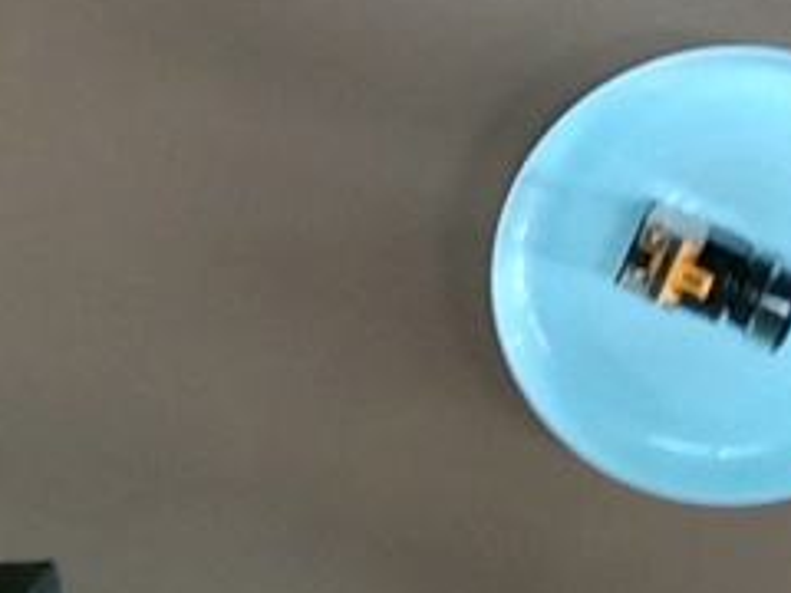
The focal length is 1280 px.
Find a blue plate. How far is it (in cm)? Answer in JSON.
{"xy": [769, 143], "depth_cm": 49.1}
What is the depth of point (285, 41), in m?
0.495
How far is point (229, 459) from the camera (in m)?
0.534
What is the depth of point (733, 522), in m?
0.530
